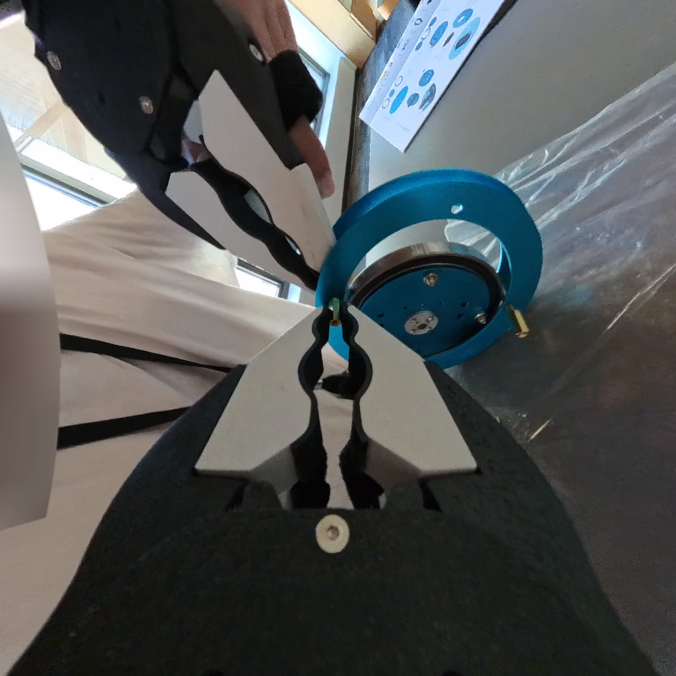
Of the pair the point at (664, 213) and the point at (496, 14), the one farther out is the point at (496, 14).
A string stretched from the point at (496, 14) to the point at (12, 581) would measure 59.8 cm.
The picture puts the point at (428, 10) at a depth of 44.5 cm.
From the viewpoint of this photo, the point at (675, 218) is 12.9 cm away.
Relative to the camera, the point at (12, 581) sits at a depth of 14.8 cm.
Measured from the camera, the point at (385, 35) is 326.9 cm away.
Along the camera's viewing axis, the point at (582, 540) is 12.0 cm out.
Measured in 3D, the distance from the point at (385, 35) to the point at (428, 10) is 411.8 cm.
